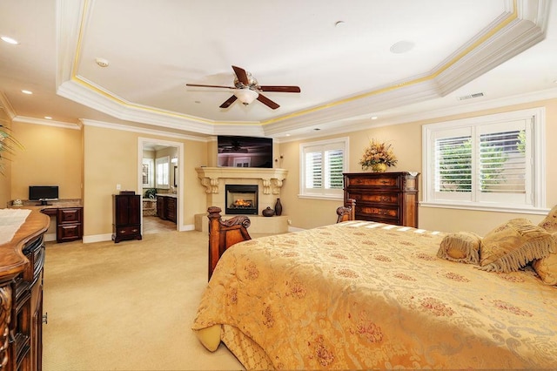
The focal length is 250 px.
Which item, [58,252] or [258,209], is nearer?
[58,252]

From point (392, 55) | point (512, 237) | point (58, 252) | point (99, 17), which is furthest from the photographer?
point (58, 252)

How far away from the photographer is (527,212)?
3277 mm

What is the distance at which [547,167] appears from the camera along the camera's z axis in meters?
3.16

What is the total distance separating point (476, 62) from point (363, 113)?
1701 millimetres

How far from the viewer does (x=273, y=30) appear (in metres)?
2.47

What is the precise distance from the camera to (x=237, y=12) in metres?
2.22

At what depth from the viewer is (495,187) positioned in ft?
11.6

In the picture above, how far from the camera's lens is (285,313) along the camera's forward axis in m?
1.39

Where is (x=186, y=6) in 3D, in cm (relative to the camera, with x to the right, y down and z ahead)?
(-79, -153, 215)

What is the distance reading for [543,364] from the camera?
709 mm

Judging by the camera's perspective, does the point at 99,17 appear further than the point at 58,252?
No

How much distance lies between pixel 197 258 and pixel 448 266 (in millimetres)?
3546

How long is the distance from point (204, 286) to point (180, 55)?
273 cm

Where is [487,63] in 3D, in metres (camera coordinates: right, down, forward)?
(2.19, -1.28, 2.63)

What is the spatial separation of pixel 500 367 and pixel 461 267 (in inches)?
31.3

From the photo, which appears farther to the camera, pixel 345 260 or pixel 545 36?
pixel 545 36

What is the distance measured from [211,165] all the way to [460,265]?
19.4 feet

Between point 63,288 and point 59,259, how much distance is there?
1.38 meters

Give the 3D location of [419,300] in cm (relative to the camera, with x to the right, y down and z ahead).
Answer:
(57, 47, 102)

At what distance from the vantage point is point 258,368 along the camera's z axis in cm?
153

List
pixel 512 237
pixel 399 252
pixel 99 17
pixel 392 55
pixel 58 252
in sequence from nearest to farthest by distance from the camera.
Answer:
pixel 512 237 → pixel 399 252 → pixel 99 17 → pixel 392 55 → pixel 58 252

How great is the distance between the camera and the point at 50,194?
5.11 meters
